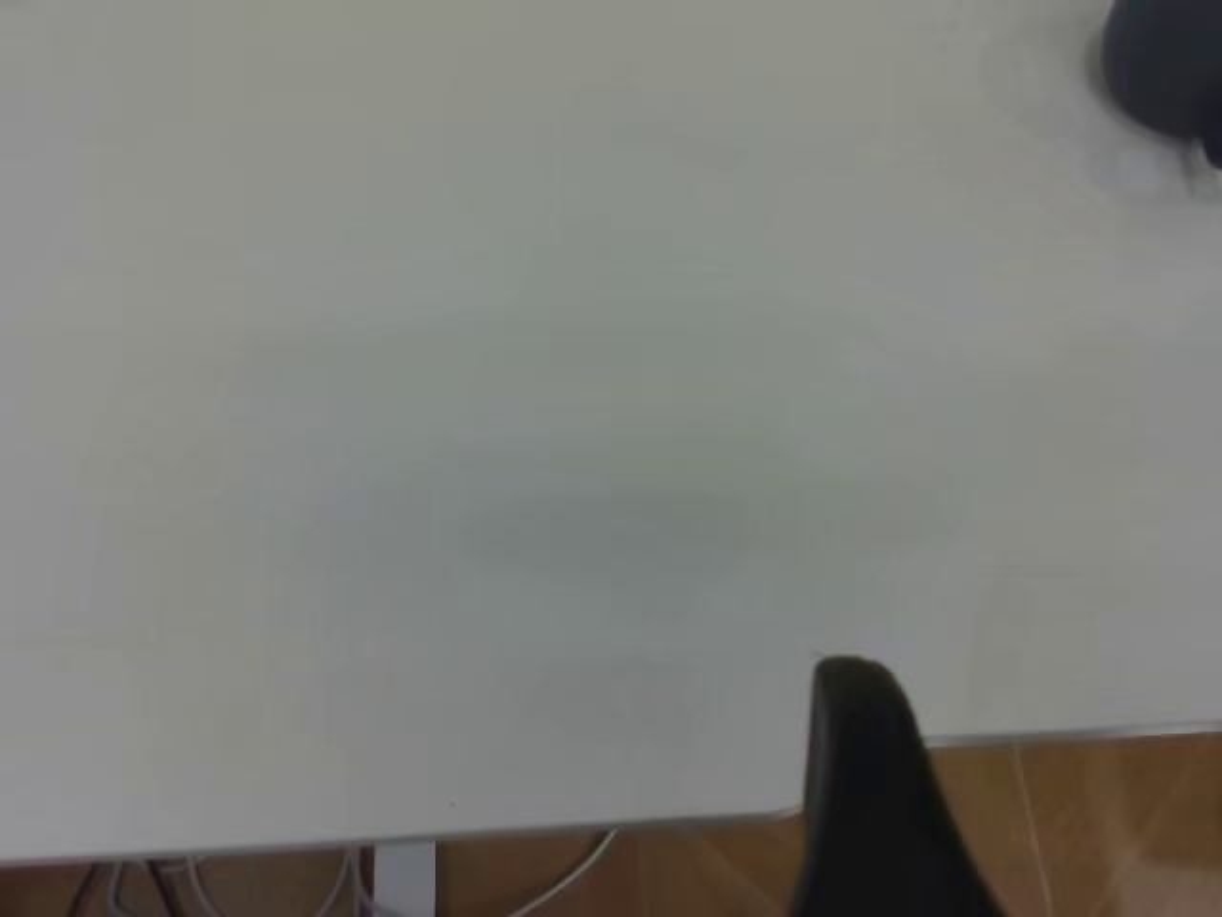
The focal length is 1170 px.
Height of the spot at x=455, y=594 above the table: 0.00 meters
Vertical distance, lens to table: 0.42 meters
